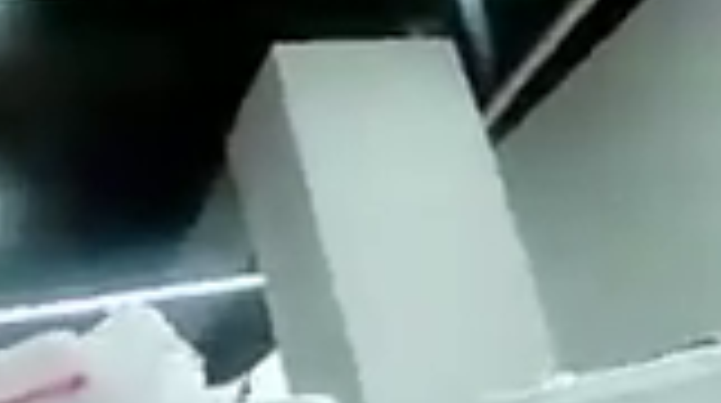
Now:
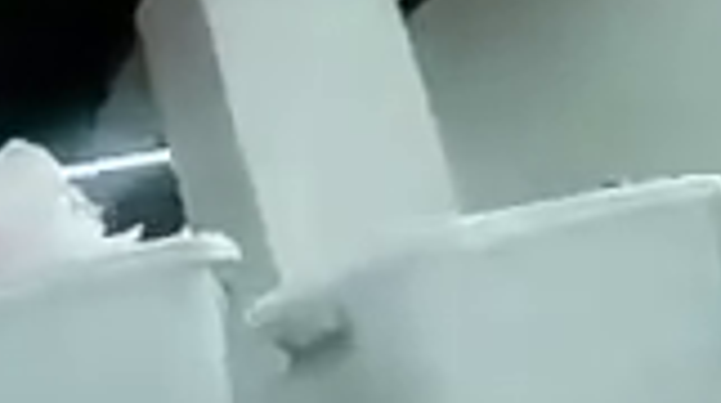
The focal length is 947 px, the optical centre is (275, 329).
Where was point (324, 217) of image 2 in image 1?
[416, 350]
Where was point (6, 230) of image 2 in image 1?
[115, 389]
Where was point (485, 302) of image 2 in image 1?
out of view
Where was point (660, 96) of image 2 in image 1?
out of view
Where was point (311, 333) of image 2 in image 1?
out of view
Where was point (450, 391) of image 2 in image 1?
out of view
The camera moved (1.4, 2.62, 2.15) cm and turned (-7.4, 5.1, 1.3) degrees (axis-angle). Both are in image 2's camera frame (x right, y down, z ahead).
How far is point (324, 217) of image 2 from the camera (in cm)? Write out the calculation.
In image 1: (416, 350)
Lens distortion: small
Corrected for the turn = (416, 350) rotated by (7.4, -5.1, -1.3) degrees = (330, 225)
Shift in y = 225 − 217 = 8 px, too small to triangulate
Depth by eye ≈ 295.1 cm
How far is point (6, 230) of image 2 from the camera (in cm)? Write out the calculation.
In image 1: (115, 389)
Lens distortion: too large to triangulate
Depth by eye ≈ 62.6 cm
